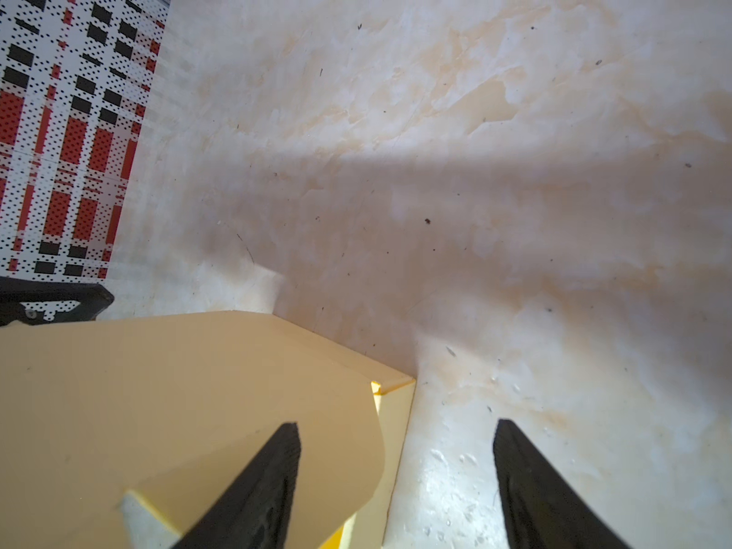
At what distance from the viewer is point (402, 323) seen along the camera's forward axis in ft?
0.657

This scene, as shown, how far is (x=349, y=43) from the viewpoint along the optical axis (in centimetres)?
25.9

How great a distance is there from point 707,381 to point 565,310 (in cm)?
5.5

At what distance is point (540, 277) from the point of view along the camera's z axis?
0.152 metres

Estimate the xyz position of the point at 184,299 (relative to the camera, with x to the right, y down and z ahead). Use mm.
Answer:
(-212, 27, 386)

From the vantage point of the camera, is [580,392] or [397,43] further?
[397,43]

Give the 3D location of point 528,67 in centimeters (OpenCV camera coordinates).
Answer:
(9.3, -11.1, 16.6)

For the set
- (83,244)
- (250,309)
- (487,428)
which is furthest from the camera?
(83,244)

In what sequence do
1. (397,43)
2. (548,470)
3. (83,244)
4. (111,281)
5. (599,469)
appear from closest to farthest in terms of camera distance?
(548,470) → (599,469) → (397,43) → (111,281) → (83,244)

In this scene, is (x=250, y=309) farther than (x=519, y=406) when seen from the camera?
Yes

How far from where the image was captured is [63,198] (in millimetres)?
558

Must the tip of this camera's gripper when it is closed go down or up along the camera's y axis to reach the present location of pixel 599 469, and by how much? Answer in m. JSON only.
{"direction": "down", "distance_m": 0.033}

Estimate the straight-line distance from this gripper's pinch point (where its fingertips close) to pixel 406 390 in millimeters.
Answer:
89

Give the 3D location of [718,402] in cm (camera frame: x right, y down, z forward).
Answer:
(13.8, 4.7, 10.9)

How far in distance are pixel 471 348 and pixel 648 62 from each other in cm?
15.7

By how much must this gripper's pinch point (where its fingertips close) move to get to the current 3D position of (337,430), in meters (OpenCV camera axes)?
(-0.019, 0.014, 0.039)

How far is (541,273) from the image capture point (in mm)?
152

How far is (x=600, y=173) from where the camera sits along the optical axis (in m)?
0.140

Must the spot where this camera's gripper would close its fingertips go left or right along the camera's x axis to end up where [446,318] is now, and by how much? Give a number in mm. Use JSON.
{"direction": "right", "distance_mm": 41}

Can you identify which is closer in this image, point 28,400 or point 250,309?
point 28,400

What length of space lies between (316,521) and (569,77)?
22.2 centimetres

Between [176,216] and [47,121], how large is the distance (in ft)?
1.020

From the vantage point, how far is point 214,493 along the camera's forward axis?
3.41 inches

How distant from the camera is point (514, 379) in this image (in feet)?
0.510

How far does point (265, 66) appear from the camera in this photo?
1.105ft

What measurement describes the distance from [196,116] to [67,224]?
0.336 meters
